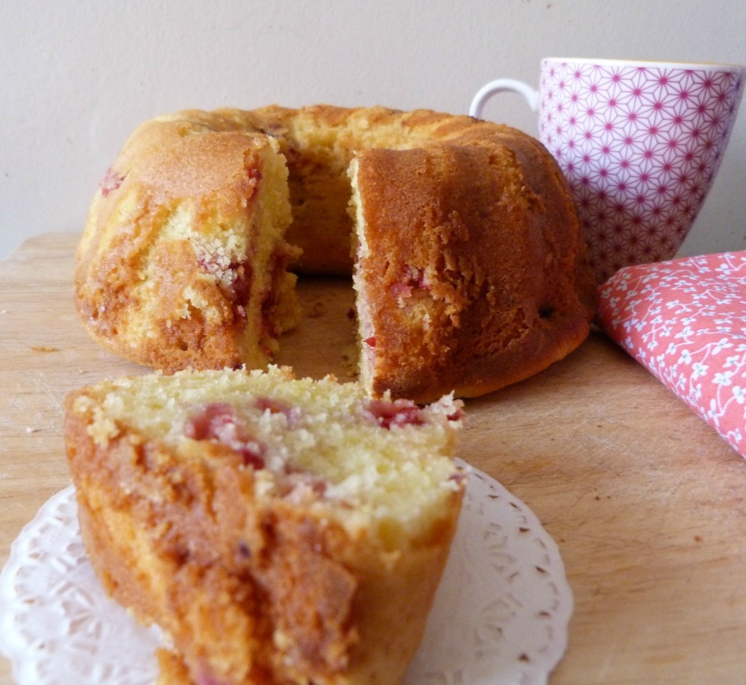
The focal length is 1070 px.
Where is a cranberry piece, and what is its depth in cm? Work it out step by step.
Position in the image: (225, 432)
Endpoints: (194, 413), (263, 456)
Size in the image = √((263 - 194)² + (456 - 413)²) = 81 px
Actual size ≈ 2.1 cm
Depth = focal length × actual size / size in the image = 1070 × 2.1 / 81 = 27.7 cm
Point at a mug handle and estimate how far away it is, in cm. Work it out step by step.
Position in the image: (503, 89)
Endpoints: (471, 101), (537, 90)
Size in the image = √((537 - 471)² + (101 - 90)²) = 67 px
Actual size ≈ 2.8 cm
Depth = focal length × actual size / size in the image = 1070 × 2.8 / 67 = 44.7 cm
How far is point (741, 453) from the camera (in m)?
0.339
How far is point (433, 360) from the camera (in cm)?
36.0
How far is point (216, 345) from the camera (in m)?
0.370
